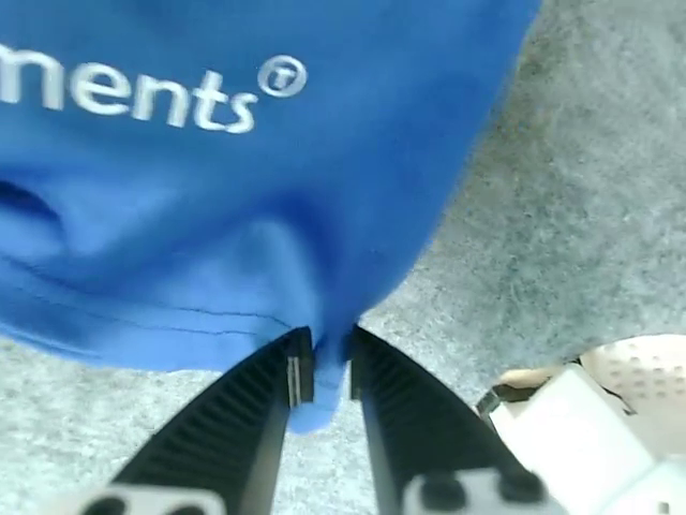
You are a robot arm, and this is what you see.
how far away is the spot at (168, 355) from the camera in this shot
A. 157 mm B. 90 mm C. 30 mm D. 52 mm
A
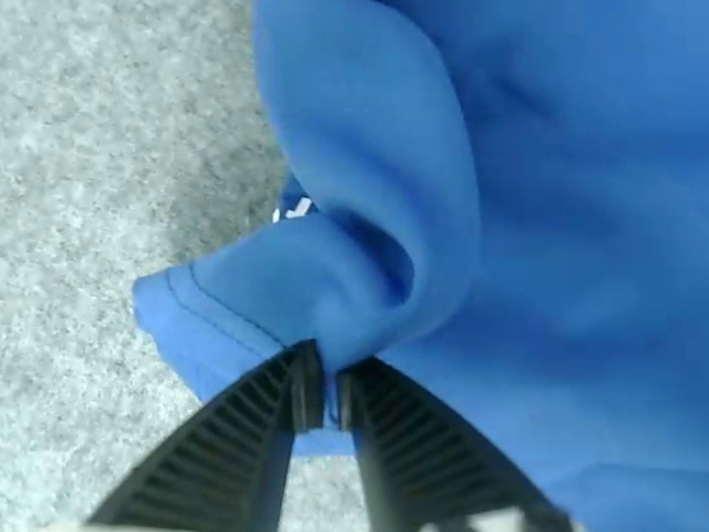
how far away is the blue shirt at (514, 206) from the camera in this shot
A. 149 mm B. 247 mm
A
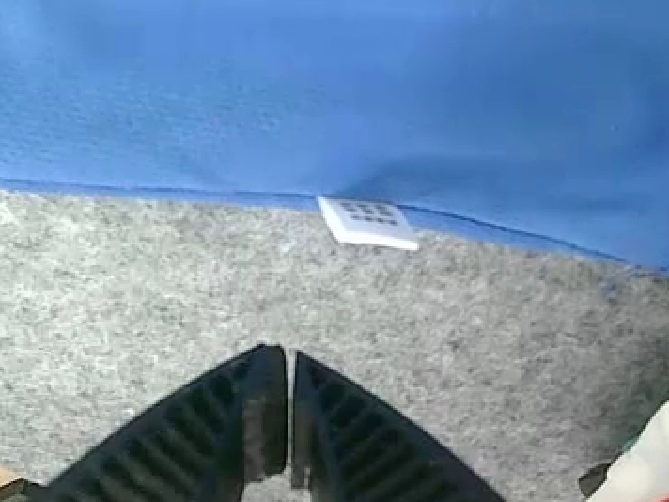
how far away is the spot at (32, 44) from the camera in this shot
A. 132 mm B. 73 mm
A
